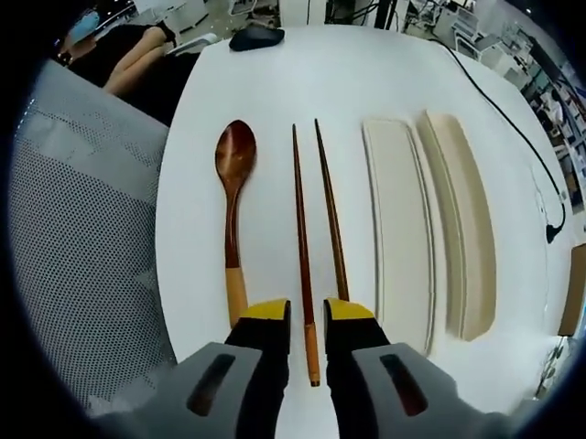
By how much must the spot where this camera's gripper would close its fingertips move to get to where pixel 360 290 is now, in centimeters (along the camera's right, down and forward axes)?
(3.2, 0.2, 0.5)

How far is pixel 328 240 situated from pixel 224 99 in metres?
0.202

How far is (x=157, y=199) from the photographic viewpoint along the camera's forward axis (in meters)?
0.160

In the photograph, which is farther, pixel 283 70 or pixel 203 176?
pixel 283 70

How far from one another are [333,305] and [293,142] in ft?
0.454

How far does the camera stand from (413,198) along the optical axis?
14.9cm

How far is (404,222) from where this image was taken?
5.67 inches

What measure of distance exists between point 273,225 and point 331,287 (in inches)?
2.56

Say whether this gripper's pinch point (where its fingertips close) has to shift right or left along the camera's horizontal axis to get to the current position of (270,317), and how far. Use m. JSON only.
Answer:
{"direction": "left", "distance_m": 0.027}

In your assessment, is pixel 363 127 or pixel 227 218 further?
pixel 363 127

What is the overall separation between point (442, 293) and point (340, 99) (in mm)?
219

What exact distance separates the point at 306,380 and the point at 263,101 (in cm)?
27.3

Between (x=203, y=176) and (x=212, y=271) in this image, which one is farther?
(x=203, y=176)

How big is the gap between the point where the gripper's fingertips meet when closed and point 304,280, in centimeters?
1.4

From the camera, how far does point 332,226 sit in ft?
0.480

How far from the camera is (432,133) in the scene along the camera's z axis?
0.157 m

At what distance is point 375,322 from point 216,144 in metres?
0.196

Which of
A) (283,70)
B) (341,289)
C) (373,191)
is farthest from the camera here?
(283,70)

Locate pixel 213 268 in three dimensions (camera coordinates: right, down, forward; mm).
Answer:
(-71, 44, 141)

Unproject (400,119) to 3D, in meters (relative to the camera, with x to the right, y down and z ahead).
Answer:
(0.108, -0.104, 0.174)

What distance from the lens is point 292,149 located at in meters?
0.166

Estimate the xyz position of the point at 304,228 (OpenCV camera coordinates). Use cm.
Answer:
(0.2, 1.1, 14.6)

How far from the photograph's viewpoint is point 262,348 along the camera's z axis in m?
0.063

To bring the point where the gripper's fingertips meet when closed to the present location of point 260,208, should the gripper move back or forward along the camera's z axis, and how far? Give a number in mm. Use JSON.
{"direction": "forward", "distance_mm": 25}

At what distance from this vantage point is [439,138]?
15.3 cm

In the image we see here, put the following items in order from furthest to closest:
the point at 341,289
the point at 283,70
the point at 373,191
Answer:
the point at 283,70, the point at 373,191, the point at 341,289

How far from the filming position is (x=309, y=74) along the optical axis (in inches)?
7.82
